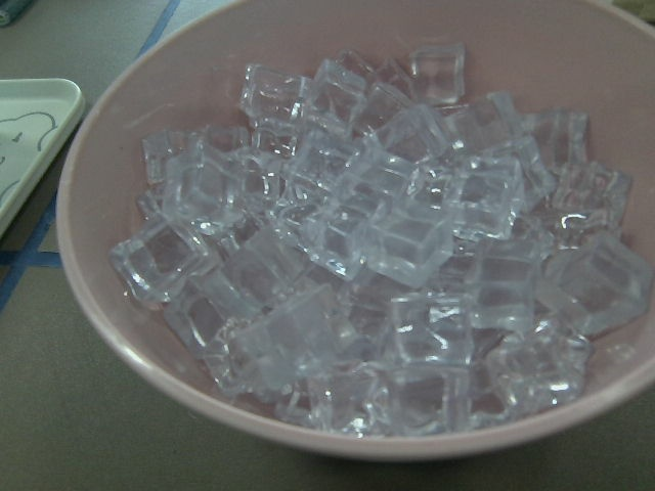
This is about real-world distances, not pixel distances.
As the crow flies, the spot at pixel 71,142 to the spot at pixel 348,447 is 30.3 cm.
The spot at pixel 166,193 and the spot at pixel 281,93 sit about 6.8 cm from each other.
Of the spot at pixel 49,57 and the spot at pixel 71,142, the shallower in depth is the spot at pixel 71,142.
